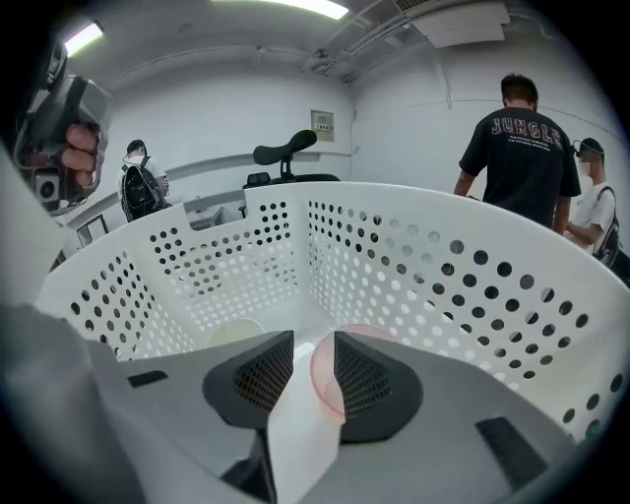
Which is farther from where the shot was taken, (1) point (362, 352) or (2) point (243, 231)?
(2) point (243, 231)

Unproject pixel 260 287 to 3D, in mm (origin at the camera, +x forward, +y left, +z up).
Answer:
(240, 86, -48)

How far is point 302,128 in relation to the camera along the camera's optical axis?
2.044 metres

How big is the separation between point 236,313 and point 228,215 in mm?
2502

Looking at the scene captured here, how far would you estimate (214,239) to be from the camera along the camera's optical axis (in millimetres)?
182

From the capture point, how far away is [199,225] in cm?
134.0

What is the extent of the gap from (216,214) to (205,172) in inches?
37.55

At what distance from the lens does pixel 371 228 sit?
11.9 cm

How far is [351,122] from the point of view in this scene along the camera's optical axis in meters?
2.286

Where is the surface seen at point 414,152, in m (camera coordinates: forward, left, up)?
(1.605, -1.472, 1.531)

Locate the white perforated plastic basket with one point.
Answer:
(444, 265)

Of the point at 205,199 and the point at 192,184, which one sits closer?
the point at 205,199

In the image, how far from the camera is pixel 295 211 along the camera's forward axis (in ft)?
0.715

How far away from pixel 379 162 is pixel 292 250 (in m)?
2.819

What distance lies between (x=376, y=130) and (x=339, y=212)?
3.019 m

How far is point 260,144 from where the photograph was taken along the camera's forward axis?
1.917 m

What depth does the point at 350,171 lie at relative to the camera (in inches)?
110.48

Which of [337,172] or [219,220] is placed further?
[337,172]

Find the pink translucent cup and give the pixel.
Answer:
[322, 381]
